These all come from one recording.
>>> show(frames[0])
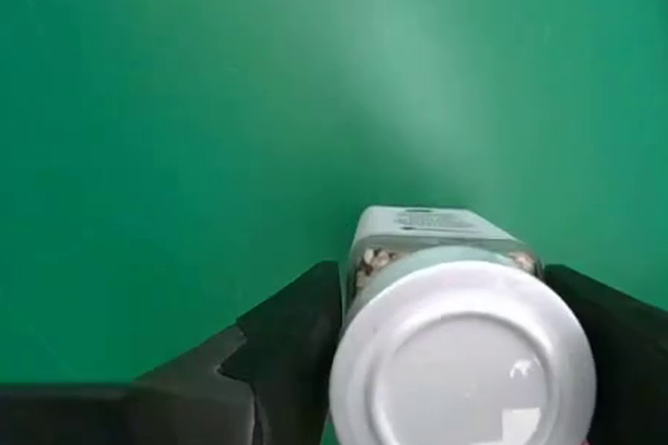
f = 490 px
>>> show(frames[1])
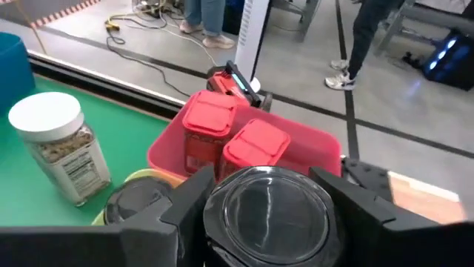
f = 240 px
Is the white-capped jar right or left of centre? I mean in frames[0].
Right.
